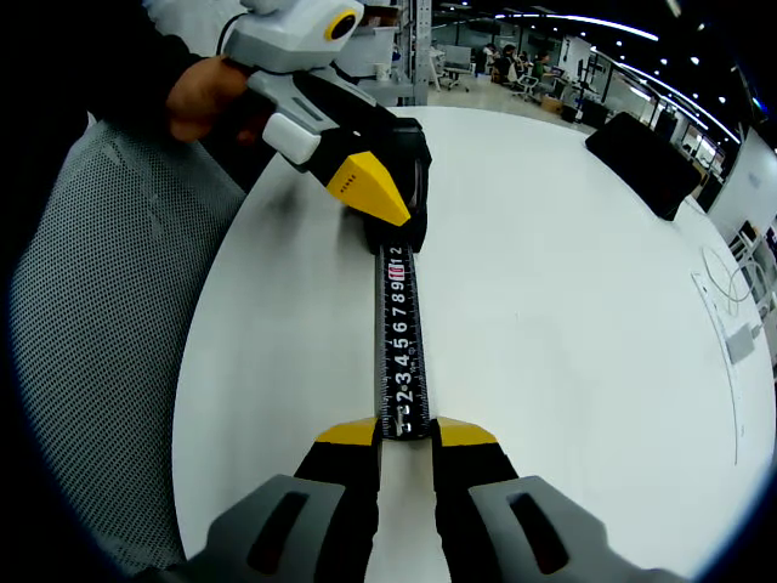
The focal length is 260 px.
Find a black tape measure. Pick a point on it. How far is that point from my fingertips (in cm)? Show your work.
Where the fingertips would meet: at (406, 416), depth ≈ 12.5 cm
Black tape measure: at (403, 395), depth ≈ 12.0 cm
Ahead = object depth - fingertip depth = 12.0 - 12.5 = -0.5 cm
Right of the fingertips ≈ -0.2 cm
Down from the fingertips ≈ -1.5 cm
Straight-line distance = √(ahead² + right² + down²) = √((-0.5)² + (-0.2)² + (-1.5)²) = 1.6 cm
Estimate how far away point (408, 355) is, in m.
0.132
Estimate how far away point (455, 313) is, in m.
0.159
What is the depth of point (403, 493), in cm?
10.3
